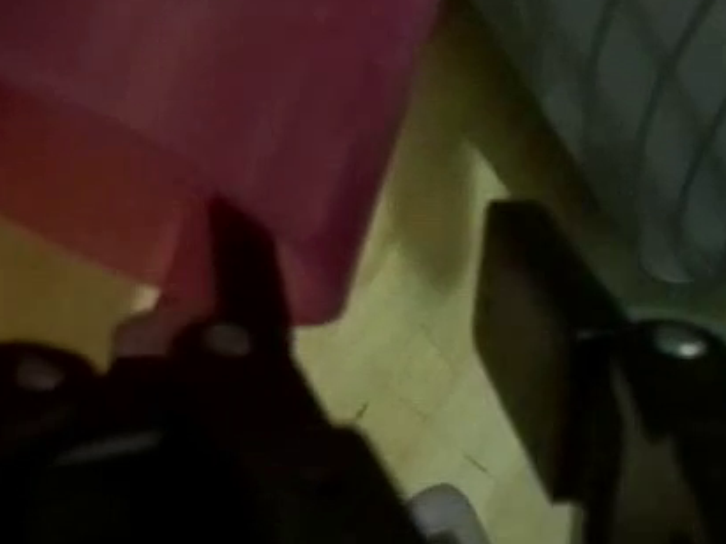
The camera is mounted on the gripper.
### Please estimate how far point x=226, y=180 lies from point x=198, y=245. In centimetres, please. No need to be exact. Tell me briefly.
~3 cm

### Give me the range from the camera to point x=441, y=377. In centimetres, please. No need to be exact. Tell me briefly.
Estimated at 31 cm.

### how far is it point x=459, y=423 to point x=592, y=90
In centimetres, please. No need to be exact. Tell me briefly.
Around 9 cm.

